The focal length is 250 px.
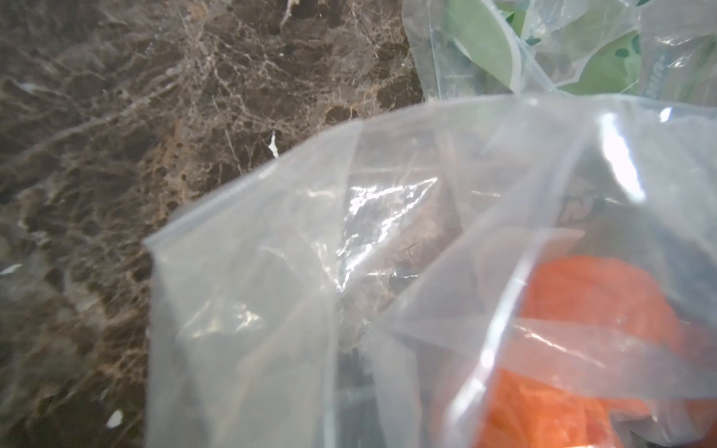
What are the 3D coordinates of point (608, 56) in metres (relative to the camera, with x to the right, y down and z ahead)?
(0.176, -0.108, 0.173)

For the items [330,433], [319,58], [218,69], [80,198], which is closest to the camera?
[330,433]

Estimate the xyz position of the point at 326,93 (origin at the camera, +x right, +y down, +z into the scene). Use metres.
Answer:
(-0.016, -0.064, 0.133)

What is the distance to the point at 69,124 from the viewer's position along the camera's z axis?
0.088m

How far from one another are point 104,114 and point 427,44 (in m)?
0.182

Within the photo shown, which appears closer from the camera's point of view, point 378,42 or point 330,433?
point 330,433

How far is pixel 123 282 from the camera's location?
8.5cm

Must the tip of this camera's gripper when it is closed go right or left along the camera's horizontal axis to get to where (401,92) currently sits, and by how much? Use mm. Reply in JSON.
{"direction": "right", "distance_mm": 28}

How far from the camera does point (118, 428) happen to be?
0.253ft

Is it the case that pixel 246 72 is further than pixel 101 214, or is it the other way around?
pixel 246 72

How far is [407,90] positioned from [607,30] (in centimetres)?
16.3

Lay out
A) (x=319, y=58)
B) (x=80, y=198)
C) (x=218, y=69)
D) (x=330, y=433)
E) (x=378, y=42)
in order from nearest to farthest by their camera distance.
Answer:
(x=330, y=433) < (x=80, y=198) < (x=218, y=69) < (x=319, y=58) < (x=378, y=42)

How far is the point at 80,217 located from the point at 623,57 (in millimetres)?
308

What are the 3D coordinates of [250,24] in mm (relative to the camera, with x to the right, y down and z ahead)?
(-52, -92, 124)

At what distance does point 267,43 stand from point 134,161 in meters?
0.080

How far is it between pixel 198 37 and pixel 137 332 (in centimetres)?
11.5

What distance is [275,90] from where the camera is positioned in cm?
12.2

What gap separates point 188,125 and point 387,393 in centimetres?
13.2

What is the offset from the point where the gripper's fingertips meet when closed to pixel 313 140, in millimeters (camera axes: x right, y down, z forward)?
(-21, -88, 27)

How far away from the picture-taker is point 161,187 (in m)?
0.095

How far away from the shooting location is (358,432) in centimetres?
9.0

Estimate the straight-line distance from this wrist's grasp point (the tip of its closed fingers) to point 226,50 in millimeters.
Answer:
140

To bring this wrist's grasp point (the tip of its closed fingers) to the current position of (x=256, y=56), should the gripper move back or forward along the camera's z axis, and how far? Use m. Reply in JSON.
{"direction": "forward", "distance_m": 0.026}

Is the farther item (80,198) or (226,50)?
(226,50)

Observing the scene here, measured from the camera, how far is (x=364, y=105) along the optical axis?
0.142 metres

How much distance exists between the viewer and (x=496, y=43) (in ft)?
0.510

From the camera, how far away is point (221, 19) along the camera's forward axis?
118 mm
